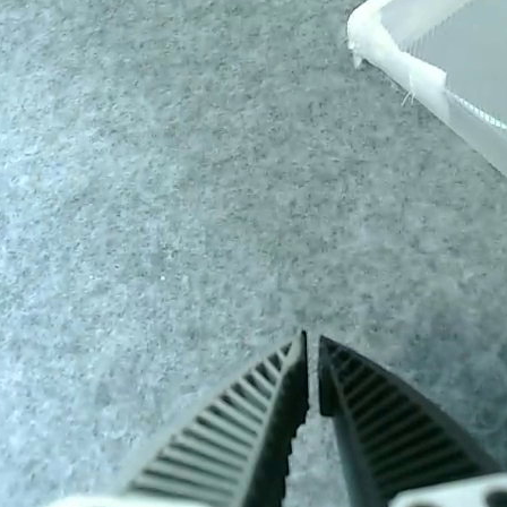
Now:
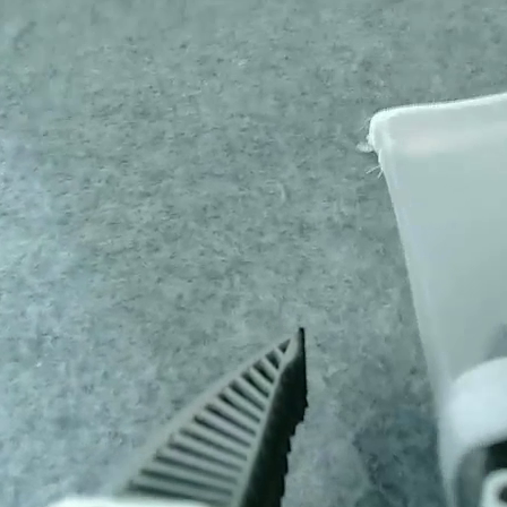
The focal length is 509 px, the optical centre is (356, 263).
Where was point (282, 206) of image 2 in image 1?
[394, 94]
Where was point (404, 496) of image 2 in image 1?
out of view
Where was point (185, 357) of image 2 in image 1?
[304, 266]
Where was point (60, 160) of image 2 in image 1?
[159, 70]
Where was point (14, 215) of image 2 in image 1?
[122, 132]
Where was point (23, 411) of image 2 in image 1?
[154, 323]
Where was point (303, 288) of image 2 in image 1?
[426, 184]
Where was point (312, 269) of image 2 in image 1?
[435, 163]
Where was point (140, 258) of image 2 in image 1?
[248, 165]
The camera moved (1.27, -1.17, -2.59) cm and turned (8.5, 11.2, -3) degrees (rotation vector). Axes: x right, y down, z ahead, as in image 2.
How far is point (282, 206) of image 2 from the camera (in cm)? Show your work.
Same point in image 1: (394, 94)
Lens distortion: small
Without the rotation = (394, 94) rotated by (-8.5, -11.2, 3) degrees = (301, 174)
Shift in y = 174 - 206 = -32 px
Pixels from centre = 174 - 263 = -89 px
Depth = (focal length * move down - pixels from centre * move ahead) / shift = (509 * (-1.17) - (-89) * (-2.59)) / (-32) = (-595.53 - 230.51) / (-32) = -826.04 / (-32) = 25.8 cm
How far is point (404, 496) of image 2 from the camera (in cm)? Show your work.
Same point in image 1: out of view, so can't triangulate
Depth by eye ~ 18.5 cm
